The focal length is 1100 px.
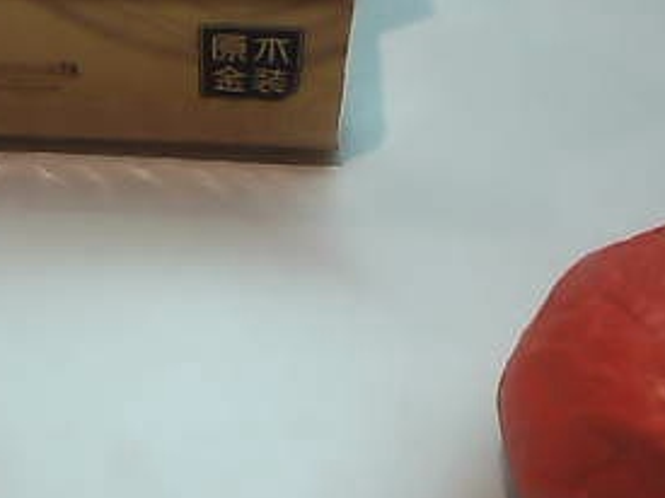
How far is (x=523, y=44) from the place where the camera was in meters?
0.32

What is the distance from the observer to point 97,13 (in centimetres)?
24.3

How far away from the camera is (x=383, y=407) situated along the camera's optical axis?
246 millimetres

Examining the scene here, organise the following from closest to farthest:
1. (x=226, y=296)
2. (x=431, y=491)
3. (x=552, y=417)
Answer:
1. (x=552, y=417)
2. (x=431, y=491)
3. (x=226, y=296)

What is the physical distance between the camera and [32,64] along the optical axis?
0.25 meters

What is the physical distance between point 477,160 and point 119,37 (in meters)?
0.10

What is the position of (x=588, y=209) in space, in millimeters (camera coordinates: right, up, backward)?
(62, 9, -285)

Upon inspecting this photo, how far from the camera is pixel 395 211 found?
279 mm

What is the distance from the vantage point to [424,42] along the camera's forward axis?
0.32 metres

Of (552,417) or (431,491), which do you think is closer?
(552,417)

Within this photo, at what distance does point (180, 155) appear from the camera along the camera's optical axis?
28.4 centimetres

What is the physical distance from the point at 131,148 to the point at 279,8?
2.49 inches

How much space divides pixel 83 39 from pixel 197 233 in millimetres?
54

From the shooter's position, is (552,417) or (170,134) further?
(170,134)

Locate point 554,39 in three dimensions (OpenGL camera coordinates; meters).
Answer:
(0.060, 0.057, -0.320)

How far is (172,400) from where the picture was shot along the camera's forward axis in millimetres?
242

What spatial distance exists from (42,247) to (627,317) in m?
0.14

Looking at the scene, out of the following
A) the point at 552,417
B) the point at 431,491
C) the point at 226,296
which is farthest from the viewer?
the point at 226,296

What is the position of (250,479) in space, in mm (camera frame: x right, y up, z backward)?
(-17, -49, -232)

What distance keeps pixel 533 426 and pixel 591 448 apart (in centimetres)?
1.4

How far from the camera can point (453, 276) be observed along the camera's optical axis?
26.9cm

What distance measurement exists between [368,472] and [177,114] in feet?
0.32
